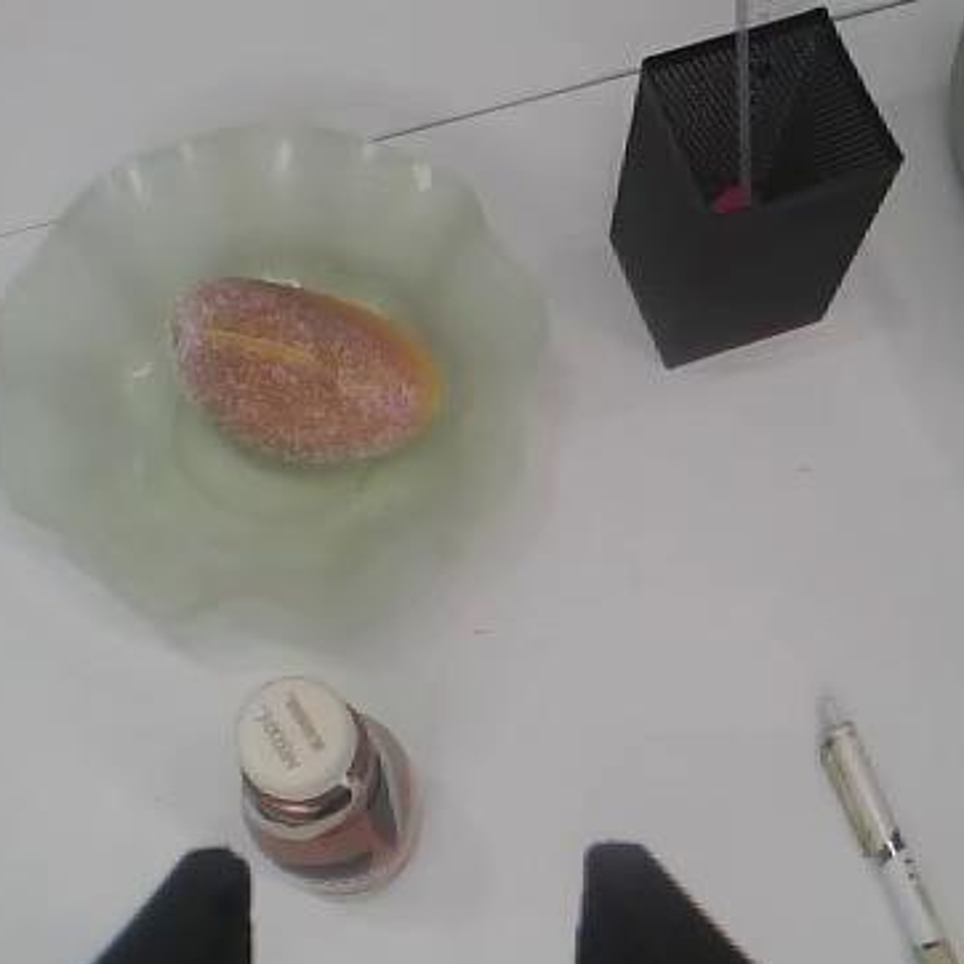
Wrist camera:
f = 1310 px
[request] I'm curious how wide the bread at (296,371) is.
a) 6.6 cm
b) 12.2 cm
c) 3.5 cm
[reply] a) 6.6 cm
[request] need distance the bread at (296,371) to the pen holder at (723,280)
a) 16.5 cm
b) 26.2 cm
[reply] a) 16.5 cm
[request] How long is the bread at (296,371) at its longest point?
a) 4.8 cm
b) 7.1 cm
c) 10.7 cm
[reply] c) 10.7 cm
